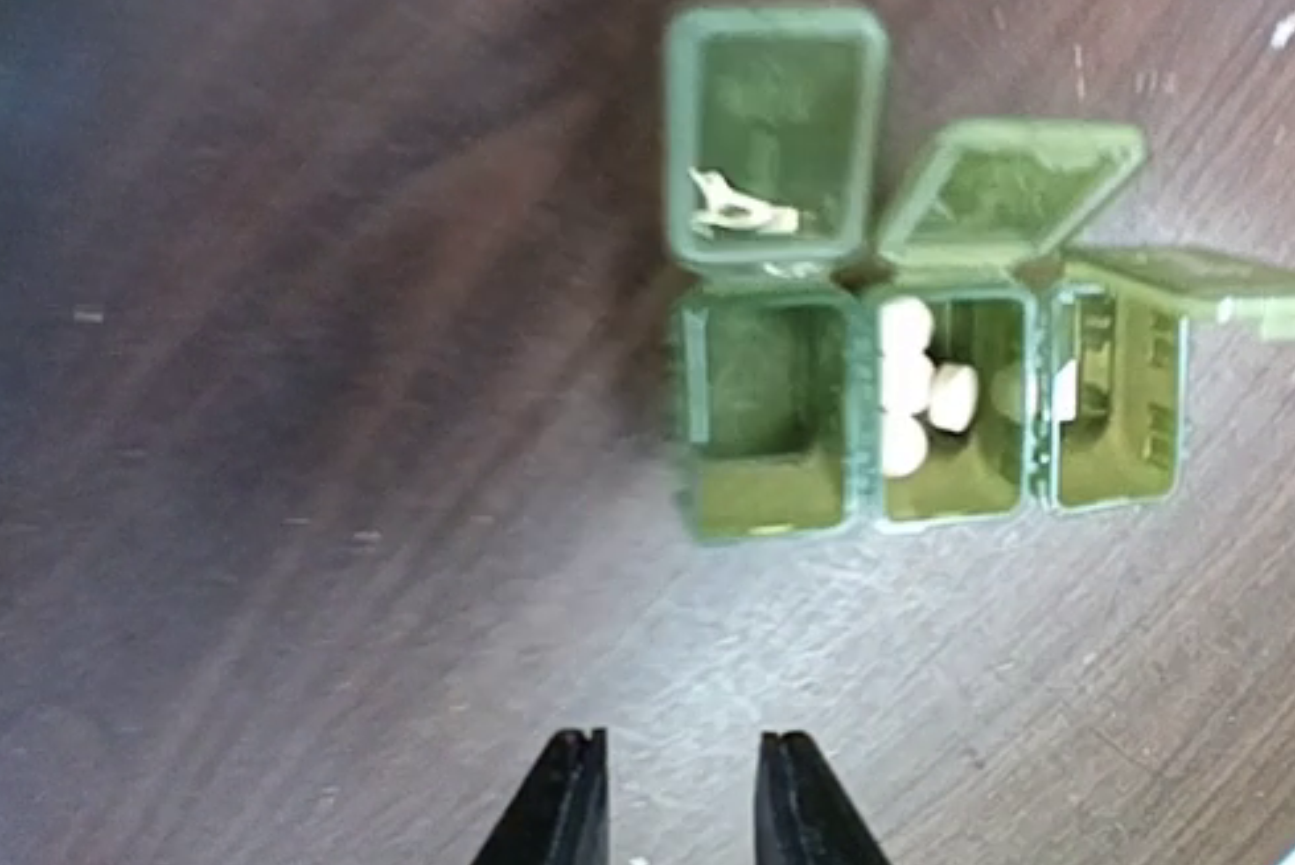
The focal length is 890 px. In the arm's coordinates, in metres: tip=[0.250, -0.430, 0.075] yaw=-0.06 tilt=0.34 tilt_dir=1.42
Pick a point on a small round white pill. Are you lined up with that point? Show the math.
Small round white pill: pixel (952, 408)
Spot straight below the gripper: (672, 566)
Error right in the image ≈ 0.048 m
Error up in the image ≈ 0.030 m
Image right, in the arm's axes = (cos(yaw), sin(yaw)) = (cos(-0.06), sin(-0.06)) = (0.998, -0.060)
Image up, in the arm's axes = (-sin(yaw), cos(yaw)) = (0.060, 0.998)
Move = error right × image right + error up × image up = 0.048 × (0.998, -0.060) + 0.030 × (0.060, 0.998) = (0.050, 0.027) m
Goal = tip + move = (0.250, -0.430) + (0.050, 0.027) = (0.300, -0.403) m
Length of the move = √(0.050² + 0.027²) = 0.057 m
Lined up (within 0.02 m)? 0.057 ≥ 0.02, so no
